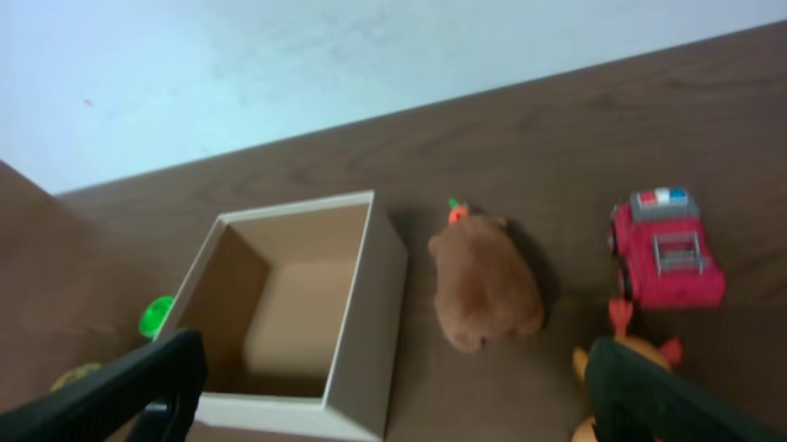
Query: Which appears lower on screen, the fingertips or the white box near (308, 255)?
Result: The fingertips are lower in the shot.
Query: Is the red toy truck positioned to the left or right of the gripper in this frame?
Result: Right.
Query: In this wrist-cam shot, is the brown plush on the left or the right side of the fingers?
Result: Going by the photo, right.
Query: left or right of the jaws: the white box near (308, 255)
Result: Should be left.
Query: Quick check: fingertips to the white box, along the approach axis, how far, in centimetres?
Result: Around 32.6 centimeters forward.
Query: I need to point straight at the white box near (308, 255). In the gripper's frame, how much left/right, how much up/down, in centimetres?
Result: It's 9.6 centimeters left and 15.7 centimeters down.
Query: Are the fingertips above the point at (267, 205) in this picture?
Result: No.
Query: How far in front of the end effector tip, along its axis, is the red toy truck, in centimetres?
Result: That'd be 15.3 centimeters.
